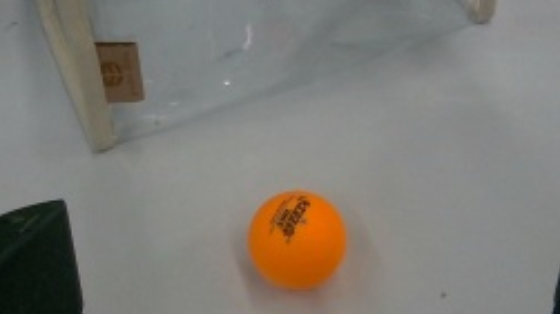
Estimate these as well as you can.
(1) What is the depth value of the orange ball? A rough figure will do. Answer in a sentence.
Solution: I'd say 182 millimeters.
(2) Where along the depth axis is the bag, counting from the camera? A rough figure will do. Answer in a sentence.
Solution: Its depth is about 292 millimeters.
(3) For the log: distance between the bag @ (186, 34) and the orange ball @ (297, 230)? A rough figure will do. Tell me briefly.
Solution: Straight line: 173 millimeters.
